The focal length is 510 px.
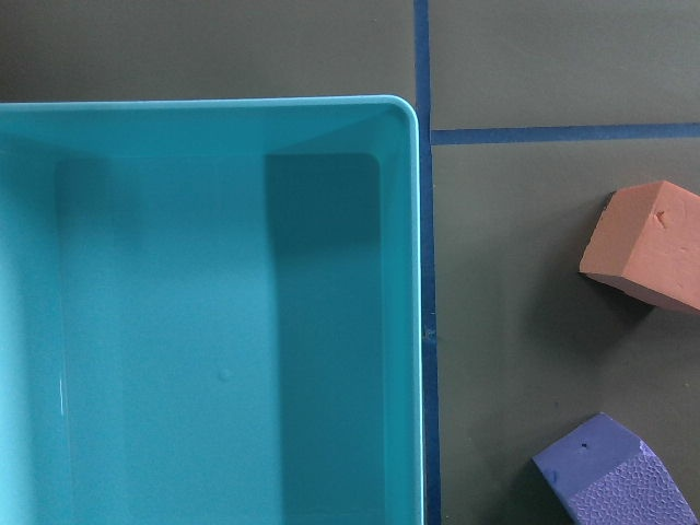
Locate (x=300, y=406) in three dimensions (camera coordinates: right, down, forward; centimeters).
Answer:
(-3.5, 9.8, 35.5)

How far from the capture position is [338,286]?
350 millimetres

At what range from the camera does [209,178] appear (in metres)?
0.345

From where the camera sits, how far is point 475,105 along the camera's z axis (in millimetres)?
346

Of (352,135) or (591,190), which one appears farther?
(591,190)

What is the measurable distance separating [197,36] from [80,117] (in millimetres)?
122

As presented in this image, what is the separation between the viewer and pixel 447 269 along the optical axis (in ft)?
1.155

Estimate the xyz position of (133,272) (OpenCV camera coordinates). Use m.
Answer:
(-0.148, 0.005, 0.347)

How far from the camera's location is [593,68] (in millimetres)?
346

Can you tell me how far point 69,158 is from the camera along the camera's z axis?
34.0cm

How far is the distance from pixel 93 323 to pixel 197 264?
0.082 m

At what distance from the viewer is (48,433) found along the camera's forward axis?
13.43 inches

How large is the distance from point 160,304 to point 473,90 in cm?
25.9

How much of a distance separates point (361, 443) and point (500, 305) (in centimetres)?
13.7

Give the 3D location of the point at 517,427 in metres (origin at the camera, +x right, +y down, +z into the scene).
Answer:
(0.118, 0.114, 0.359)

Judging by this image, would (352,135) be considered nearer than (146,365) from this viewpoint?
Yes

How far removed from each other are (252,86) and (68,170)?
0.136m

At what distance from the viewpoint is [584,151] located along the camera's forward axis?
0.349m

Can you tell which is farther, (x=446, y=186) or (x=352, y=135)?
(x=446, y=186)

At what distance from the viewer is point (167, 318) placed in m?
0.349
